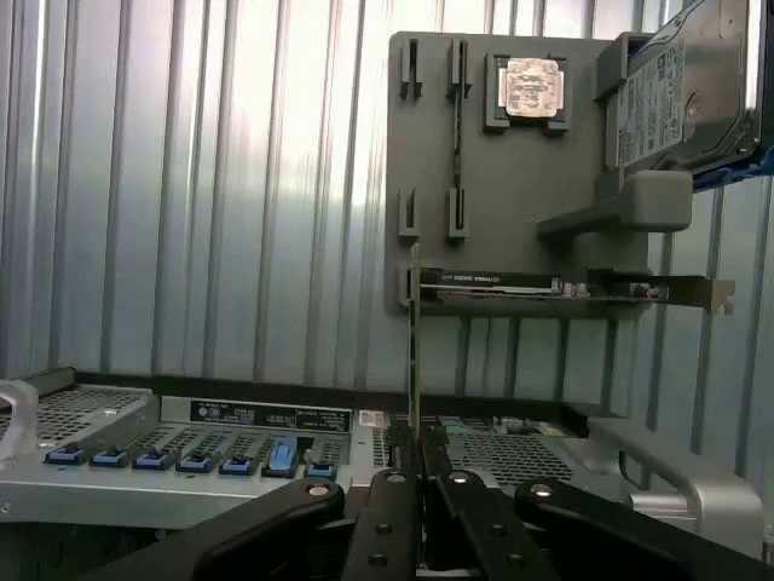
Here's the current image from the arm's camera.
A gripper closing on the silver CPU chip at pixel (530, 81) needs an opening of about 4.7 centimetres.
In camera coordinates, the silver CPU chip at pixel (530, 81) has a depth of 34.7 centimetres.
